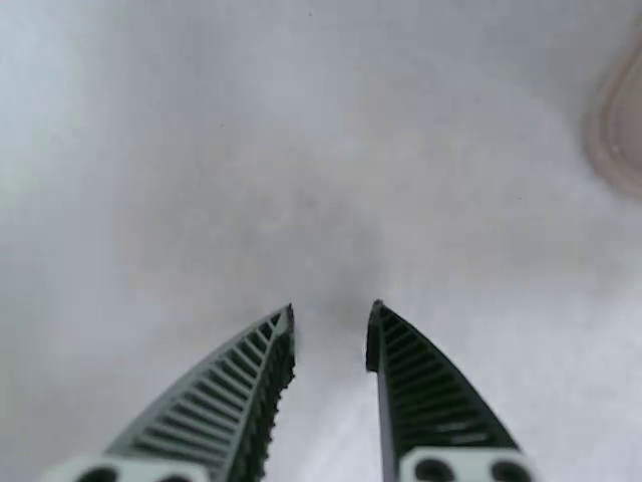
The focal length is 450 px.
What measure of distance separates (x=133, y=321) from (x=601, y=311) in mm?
138

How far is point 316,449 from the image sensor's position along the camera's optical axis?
0.452 feet

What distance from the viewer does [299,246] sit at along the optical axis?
0.14 m

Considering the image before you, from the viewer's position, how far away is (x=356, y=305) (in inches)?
5.31

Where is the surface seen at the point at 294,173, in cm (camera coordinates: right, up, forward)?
(-0.8, 2.0, 13.5)

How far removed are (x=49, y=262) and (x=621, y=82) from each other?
0.576ft

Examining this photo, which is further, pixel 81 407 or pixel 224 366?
pixel 81 407

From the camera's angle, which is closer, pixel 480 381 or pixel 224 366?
pixel 224 366

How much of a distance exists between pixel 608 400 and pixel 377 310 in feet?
0.24

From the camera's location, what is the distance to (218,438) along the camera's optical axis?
0.08 m

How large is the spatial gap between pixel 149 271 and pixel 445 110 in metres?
0.10

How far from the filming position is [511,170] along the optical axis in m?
0.13

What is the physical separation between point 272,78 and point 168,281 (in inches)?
2.73

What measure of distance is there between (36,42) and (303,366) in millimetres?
130

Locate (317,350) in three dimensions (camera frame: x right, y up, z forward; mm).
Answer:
(-1, -33, 137)

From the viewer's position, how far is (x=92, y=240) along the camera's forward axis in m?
0.14

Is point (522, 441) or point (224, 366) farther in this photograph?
point (522, 441)

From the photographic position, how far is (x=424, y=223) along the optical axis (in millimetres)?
132

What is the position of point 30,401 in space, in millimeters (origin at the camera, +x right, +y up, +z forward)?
(-94, -52, 147)

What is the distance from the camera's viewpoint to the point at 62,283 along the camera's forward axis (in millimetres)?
144

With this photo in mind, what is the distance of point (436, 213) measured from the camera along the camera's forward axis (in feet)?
0.43
